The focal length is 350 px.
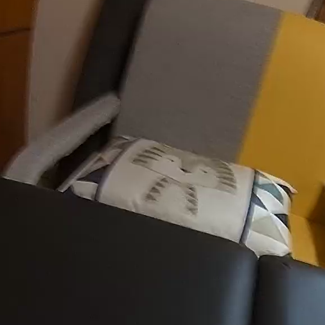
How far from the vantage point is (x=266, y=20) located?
937 millimetres

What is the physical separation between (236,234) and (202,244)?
262mm

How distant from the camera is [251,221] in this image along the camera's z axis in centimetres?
74.1

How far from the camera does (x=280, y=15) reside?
941mm

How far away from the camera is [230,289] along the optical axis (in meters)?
0.41

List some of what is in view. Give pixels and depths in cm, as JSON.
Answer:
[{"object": "sofa", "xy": [319, 101], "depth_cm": 91.4}]

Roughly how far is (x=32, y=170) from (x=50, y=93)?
92.9cm

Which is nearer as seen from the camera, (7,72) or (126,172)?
(126,172)

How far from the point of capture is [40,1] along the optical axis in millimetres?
1346

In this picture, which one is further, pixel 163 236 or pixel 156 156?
pixel 156 156

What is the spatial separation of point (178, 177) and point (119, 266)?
15.99 inches

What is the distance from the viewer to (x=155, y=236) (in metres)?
0.49

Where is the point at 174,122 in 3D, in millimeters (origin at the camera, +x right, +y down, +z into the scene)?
(33, -119, 1041)

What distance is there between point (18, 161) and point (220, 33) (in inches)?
25.42

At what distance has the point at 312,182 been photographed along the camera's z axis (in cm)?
96.3

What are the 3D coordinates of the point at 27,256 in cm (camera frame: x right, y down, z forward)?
(-18.4, 11.3, 42.7)

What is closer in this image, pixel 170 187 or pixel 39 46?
pixel 170 187

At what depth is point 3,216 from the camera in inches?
19.48
